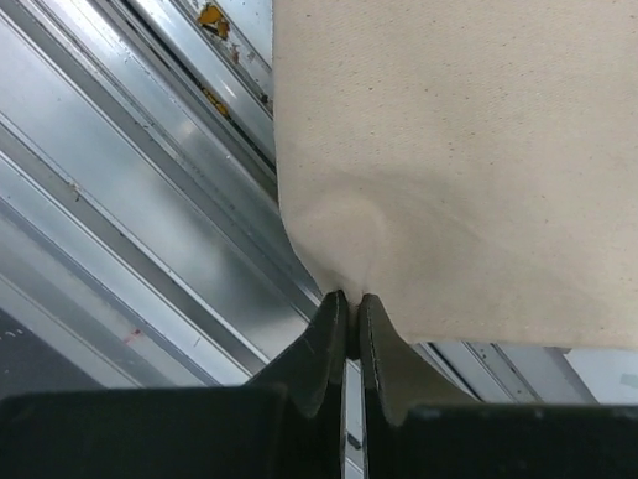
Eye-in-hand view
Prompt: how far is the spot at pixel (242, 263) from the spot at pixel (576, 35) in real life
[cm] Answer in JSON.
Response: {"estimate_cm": 11.4}

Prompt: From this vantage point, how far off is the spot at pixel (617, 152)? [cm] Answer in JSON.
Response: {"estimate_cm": 13.7}

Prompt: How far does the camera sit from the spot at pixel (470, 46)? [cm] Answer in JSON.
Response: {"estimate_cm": 12.9}

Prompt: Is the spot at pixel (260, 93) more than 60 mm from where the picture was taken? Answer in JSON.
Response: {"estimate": true}

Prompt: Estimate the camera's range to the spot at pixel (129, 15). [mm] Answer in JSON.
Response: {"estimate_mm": 125}

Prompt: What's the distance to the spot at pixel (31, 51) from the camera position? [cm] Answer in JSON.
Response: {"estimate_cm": 12.7}

